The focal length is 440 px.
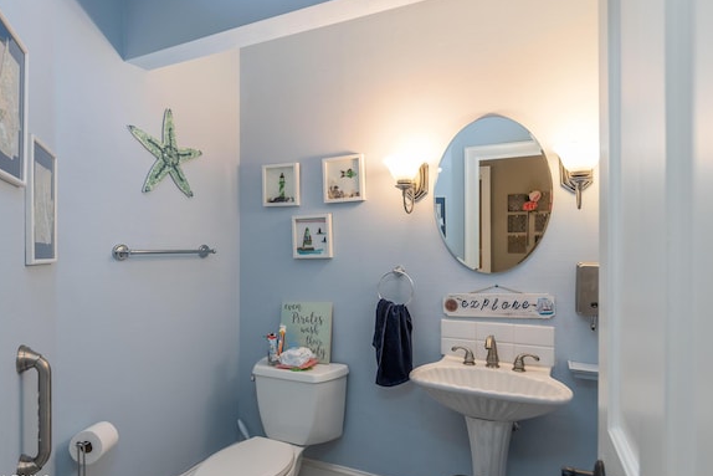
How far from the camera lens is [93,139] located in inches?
67.7

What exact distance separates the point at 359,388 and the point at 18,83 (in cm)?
183

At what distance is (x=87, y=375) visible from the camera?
1.67 m

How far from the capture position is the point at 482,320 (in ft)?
6.45

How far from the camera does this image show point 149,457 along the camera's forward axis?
6.43ft

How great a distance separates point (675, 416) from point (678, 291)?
11 cm

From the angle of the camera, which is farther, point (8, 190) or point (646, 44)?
point (8, 190)

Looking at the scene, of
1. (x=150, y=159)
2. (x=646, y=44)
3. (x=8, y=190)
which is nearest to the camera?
(x=646, y=44)

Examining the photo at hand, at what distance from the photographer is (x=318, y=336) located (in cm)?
228

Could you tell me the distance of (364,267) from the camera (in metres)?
2.21

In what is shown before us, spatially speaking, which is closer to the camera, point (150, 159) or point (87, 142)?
point (87, 142)

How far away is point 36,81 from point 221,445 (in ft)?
6.48

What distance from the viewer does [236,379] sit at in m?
2.52

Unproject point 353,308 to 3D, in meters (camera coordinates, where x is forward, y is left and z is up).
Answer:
(2.24, 0.02, -0.36)

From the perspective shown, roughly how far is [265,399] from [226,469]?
432mm

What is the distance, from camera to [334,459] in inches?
89.2

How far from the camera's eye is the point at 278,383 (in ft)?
6.89

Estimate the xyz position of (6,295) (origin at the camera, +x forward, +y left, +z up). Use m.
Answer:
(1.02, 0.83, -0.14)

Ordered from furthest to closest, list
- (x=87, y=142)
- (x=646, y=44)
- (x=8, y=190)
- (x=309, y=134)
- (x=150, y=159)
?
(x=309, y=134)
(x=150, y=159)
(x=87, y=142)
(x=8, y=190)
(x=646, y=44)

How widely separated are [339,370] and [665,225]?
1.90 meters

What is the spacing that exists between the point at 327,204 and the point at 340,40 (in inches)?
33.8

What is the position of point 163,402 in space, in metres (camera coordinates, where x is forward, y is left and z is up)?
(2.04, 0.92, -0.78)
